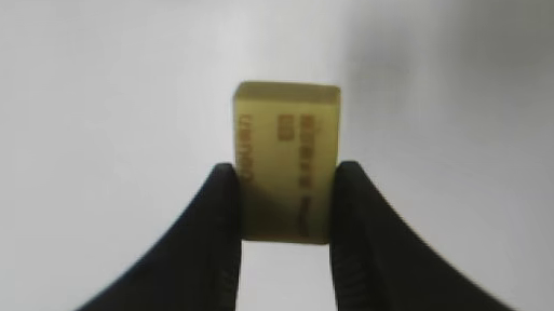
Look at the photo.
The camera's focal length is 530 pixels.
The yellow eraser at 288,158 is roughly 2.1 cm across.
